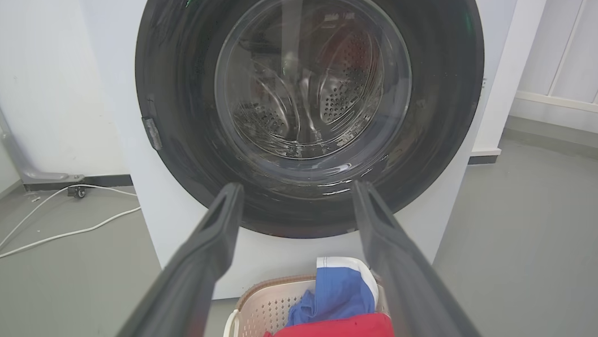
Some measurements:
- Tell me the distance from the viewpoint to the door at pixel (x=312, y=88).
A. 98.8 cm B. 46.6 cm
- B
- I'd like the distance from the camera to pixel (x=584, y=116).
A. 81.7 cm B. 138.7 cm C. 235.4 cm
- B
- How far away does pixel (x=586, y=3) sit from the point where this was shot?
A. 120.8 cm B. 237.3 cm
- A
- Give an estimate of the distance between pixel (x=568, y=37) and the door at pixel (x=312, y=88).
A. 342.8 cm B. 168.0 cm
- B
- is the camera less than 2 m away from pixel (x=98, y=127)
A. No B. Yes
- B
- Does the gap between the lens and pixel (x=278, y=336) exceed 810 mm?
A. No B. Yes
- A
